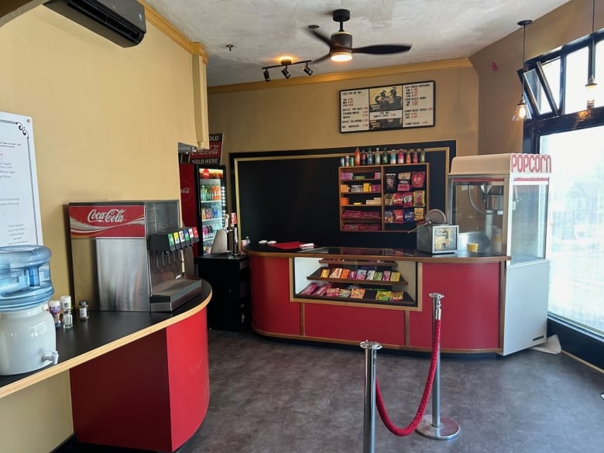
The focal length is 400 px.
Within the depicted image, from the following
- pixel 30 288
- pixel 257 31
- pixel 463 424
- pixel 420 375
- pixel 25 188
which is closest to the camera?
pixel 30 288

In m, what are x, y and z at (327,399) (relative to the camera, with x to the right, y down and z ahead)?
(0.22, 1.49, 3.46)

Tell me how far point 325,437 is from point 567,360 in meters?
2.85

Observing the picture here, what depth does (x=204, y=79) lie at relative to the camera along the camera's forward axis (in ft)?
17.3

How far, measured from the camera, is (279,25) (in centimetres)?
463

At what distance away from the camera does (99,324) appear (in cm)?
246

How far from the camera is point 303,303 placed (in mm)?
4609

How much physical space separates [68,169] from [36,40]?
2.79 ft

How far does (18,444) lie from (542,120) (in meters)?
5.72

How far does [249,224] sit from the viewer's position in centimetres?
731

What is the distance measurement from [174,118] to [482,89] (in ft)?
14.5

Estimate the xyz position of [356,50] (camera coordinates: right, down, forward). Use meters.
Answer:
(0.59, -1.89, 4.32)

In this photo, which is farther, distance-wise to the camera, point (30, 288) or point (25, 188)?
point (25, 188)

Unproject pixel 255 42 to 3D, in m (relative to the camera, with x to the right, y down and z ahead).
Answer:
(-0.59, -2.35, 5.15)

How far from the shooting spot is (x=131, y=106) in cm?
376

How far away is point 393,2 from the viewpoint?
13.4ft

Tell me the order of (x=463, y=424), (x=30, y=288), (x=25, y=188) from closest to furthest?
(x=30, y=288) → (x=25, y=188) → (x=463, y=424)

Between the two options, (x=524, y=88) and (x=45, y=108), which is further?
(x=524, y=88)

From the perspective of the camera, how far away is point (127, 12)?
100 inches

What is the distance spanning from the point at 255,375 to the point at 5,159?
2766 millimetres

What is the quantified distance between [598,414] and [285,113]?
5.75 metres

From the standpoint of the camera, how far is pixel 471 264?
4.09 meters

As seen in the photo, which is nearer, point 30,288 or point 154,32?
point 30,288
